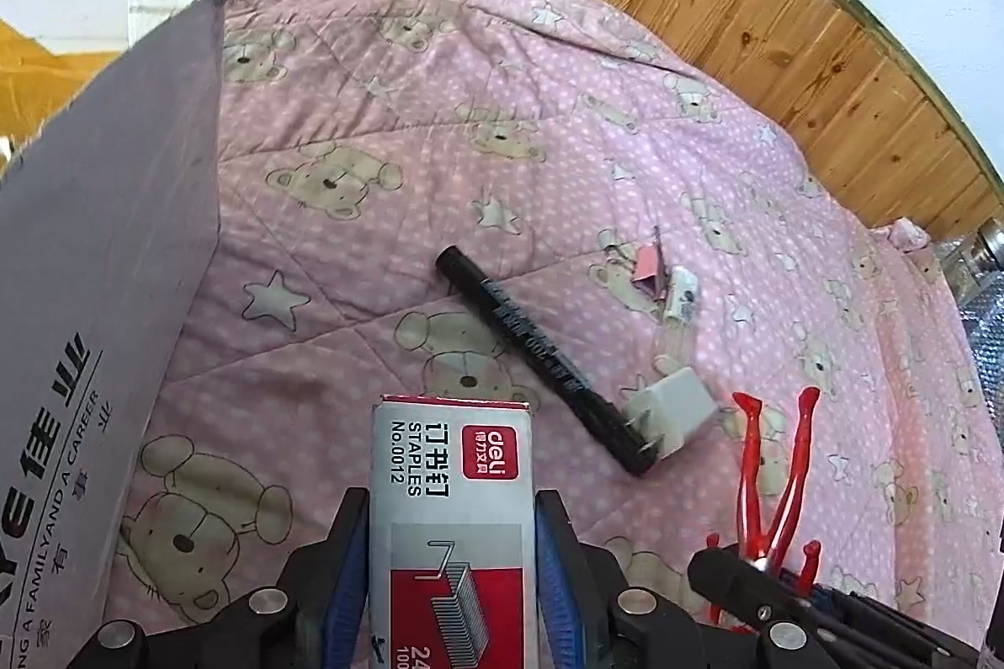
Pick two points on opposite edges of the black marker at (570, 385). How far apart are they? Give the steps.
Real size ≈ 13.5 cm
Edges: (441, 252), (650, 467)
Size in pixels = √((650 - 441)² + (467 - 252)²) = 300 px
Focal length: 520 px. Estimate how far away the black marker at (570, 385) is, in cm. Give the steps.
Depth = focal length · real size / size in pixels = 520 · 13.5 / 300 = 23.4 cm
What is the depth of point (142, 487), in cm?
15.4
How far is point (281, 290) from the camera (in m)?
0.210
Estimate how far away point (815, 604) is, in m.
0.137
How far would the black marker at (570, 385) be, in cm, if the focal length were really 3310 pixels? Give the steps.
Depth = focal length · real size / size in pixels = 3310 · 13.5 / 300 = 148.9 cm
